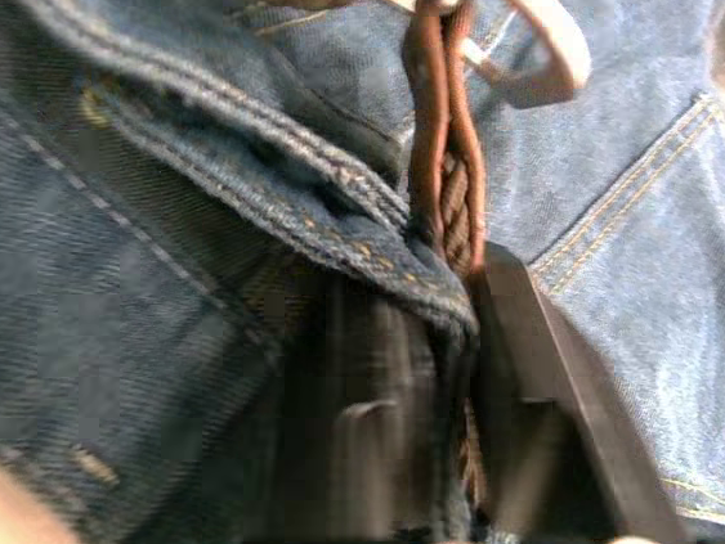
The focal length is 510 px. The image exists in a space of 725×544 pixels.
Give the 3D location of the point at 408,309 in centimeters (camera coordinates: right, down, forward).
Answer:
(0.6, 0.5, 6.6)

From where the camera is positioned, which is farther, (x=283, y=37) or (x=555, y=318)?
(x=283, y=37)

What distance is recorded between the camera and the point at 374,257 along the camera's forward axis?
6.7 cm

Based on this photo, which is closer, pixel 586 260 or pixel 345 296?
pixel 345 296

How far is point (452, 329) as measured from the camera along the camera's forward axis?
6.6 centimetres

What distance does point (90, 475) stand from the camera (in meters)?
0.075

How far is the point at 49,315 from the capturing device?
77 millimetres

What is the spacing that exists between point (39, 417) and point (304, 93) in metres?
0.072

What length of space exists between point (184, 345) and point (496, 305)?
5.0 cm

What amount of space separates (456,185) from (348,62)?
0.049 metres

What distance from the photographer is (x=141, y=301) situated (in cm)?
8.2

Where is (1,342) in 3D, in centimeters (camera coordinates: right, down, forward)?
(-5.3, 1.0, 7.5)

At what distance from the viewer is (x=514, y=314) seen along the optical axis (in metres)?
0.066

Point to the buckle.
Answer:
(522, 55)

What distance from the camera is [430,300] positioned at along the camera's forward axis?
6.5 centimetres

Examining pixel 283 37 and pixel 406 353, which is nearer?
pixel 406 353

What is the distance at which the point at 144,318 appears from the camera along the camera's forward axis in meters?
0.082
